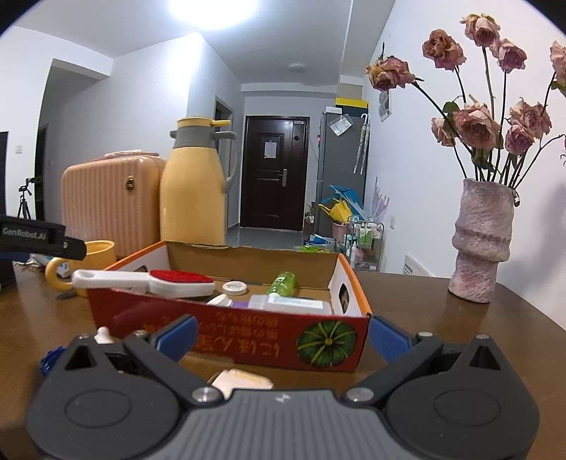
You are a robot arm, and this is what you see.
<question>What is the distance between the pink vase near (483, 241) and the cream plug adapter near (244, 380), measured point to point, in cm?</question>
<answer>Roughly 47.3 centimetres.</answer>
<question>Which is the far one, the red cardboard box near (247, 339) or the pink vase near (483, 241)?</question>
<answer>The pink vase.</answer>
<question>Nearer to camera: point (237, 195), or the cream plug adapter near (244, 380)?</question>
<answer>The cream plug adapter near (244, 380).</answer>
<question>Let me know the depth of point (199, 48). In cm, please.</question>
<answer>Roughly 226.7 centimetres.</answer>
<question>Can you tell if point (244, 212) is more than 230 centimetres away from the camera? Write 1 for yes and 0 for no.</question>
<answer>1</answer>
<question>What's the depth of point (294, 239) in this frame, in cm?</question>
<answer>Roughly 422.7 centimetres.</answer>
